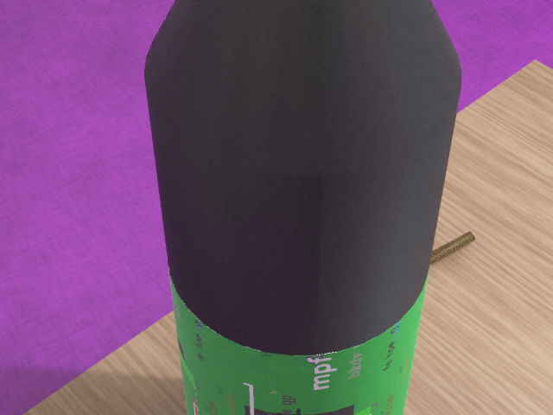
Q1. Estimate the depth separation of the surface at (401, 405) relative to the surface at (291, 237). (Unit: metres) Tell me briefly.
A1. 0.105 metres behind.

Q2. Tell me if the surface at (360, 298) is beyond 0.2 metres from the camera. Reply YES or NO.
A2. YES.

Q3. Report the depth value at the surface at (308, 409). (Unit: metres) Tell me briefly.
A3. Around 0.317 metres.

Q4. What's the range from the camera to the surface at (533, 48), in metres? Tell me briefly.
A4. About 0.654 metres from the camera.

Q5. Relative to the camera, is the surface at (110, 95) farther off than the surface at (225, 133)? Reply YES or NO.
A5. YES.

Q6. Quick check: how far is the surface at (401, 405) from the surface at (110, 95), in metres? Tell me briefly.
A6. It comes to 0.336 metres.

